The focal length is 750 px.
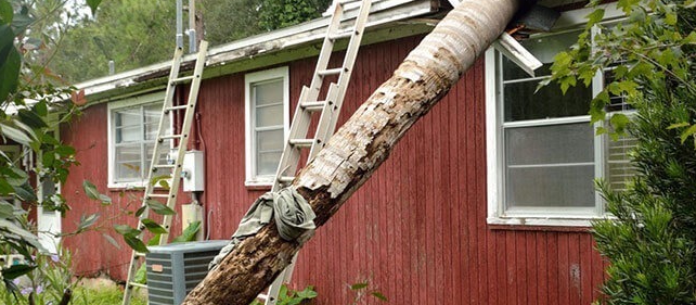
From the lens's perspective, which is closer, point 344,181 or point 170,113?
point 344,181

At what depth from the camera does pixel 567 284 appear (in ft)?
17.7

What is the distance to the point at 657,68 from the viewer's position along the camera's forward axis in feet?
11.9

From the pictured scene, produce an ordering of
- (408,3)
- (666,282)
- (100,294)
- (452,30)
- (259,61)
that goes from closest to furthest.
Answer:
(666,282) → (452,30) → (408,3) → (259,61) → (100,294)

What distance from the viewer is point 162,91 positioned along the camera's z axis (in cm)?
976

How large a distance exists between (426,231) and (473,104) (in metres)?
1.17

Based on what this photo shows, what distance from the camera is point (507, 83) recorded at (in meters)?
5.79

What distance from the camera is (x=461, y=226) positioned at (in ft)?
20.0

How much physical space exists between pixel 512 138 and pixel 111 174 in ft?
22.8

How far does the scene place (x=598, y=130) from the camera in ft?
10.4

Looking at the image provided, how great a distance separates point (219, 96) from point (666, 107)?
6024mm

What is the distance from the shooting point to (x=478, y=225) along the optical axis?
5.94 metres

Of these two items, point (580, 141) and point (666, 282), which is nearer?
point (666, 282)

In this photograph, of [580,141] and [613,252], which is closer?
[613,252]

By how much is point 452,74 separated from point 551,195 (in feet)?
4.64

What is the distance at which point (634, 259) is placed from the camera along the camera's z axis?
141 inches

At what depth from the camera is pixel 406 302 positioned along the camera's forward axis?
6.49 metres

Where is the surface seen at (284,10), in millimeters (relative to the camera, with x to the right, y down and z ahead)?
(-1854, -4156, 21834)

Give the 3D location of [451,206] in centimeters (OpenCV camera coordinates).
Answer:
(86, 45, 617)

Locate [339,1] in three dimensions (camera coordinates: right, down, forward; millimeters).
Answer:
(-66, -1224, 6053)

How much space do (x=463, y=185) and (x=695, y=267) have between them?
2599mm

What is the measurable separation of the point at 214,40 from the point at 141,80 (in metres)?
16.8

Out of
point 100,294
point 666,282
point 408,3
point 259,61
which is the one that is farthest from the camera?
point 100,294
